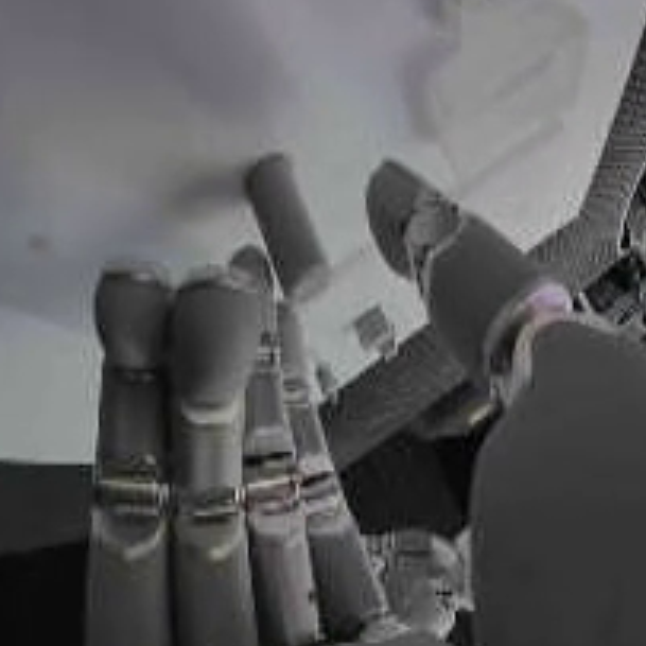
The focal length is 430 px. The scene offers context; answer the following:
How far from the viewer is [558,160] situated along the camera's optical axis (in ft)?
0.800

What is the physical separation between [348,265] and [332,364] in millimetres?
107

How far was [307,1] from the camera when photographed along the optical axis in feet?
0.359

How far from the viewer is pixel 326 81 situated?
13.5 centimetres

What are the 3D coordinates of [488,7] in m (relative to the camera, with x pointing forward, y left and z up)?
(0.130, -0.054, 0.091)

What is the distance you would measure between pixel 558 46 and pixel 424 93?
70 mm

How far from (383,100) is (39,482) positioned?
275mm

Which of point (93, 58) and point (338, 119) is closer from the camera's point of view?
point (93, 58)

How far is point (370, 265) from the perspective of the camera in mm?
241

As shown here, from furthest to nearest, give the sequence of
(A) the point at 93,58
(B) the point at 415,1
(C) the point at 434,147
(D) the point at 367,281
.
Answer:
(D) the point at 367,281 → (C) the point at 434,147 → (B) the point at 415,1 → (A) the point at 93,58

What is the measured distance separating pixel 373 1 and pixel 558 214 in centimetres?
27.1

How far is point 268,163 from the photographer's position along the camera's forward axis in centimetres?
13.4

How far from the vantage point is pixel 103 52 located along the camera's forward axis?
0.092m

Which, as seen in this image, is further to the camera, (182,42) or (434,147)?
(434,147)

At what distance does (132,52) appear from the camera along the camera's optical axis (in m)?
0.096

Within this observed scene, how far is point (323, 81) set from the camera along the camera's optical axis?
5.28 inches

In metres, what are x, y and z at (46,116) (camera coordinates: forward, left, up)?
(0.094, 0.070, 0.042)

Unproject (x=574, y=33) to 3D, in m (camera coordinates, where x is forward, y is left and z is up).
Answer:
(0.156, -0.107, 0.109)

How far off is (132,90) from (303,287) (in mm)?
64

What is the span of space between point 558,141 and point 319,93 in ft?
0.551

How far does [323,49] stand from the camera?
0.124m

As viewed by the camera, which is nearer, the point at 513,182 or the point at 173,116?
the point at 173,116

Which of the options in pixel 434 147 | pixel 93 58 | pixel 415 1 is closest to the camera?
pixel 93 58
